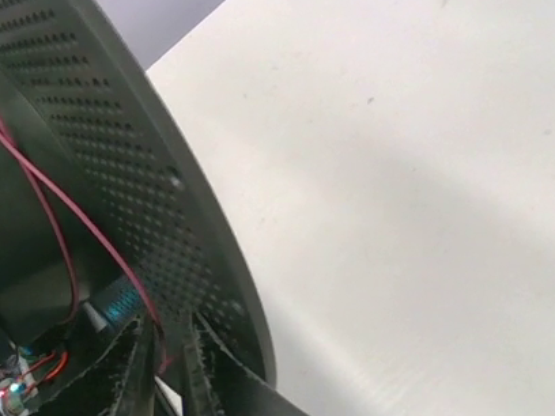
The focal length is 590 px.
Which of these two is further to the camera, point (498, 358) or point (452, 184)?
point (452, 184)

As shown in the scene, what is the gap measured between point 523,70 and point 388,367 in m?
0.241

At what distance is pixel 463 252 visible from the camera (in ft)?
1.259

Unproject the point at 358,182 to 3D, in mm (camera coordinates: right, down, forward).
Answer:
(57, -18, 452)

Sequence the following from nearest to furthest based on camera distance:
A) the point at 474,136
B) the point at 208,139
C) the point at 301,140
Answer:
the point at 474,136, the point at 301,140, the point at 208,139

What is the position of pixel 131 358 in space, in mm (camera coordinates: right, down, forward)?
(-27, 27, 103)

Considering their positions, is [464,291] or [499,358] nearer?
[499,358]

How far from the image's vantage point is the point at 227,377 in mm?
95

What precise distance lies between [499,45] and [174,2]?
0.406 m

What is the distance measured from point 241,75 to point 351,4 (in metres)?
0.122

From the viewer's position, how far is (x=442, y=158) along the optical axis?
0.435 m

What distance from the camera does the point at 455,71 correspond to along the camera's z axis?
48.4cm

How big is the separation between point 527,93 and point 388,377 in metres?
0.224

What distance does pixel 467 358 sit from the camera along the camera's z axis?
0.342 metres

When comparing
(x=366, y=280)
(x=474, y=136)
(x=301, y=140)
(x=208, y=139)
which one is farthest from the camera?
(x=208, y=139)

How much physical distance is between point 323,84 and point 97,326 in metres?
0.286

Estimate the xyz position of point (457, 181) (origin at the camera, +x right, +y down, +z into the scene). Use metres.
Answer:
(0.116, -0.017, 0.419)

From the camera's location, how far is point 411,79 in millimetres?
498

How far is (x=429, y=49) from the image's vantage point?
1.673 feet

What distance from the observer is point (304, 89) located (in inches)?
21.47

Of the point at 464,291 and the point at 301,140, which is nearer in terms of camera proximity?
the point at 464,291

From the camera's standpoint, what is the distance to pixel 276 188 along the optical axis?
0.482 m

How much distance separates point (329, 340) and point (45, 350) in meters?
0.240
